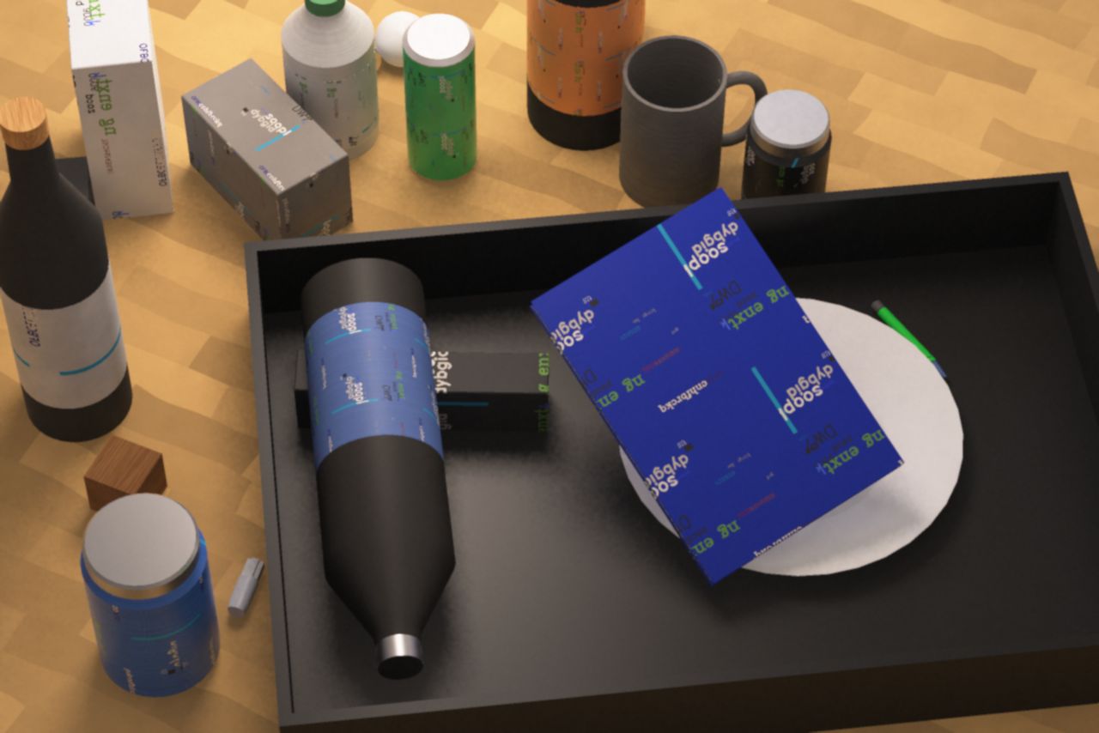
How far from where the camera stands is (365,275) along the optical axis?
2050 mm

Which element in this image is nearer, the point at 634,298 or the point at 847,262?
the point at 634,298

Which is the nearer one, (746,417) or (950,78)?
(746,417)

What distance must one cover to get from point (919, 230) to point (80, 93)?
0.617 meters

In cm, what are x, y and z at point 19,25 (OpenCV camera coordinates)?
(-42.0, -27.0, 232.0)

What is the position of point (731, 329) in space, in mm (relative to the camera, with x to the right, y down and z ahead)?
(125, -26, 2011)

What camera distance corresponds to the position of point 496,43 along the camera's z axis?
2312mm

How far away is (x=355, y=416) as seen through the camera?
197.7 cm

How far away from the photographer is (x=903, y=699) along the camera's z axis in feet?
6.276

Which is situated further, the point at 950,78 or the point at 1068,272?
the point at 950,78

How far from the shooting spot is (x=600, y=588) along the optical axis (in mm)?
1997

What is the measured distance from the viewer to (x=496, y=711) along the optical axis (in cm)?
186.4

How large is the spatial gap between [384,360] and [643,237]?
7.79 inches

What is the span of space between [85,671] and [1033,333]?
28.44 inches

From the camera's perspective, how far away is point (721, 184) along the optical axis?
222.3cm

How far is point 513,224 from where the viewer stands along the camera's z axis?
2100 millimetres

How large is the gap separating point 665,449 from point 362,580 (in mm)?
229
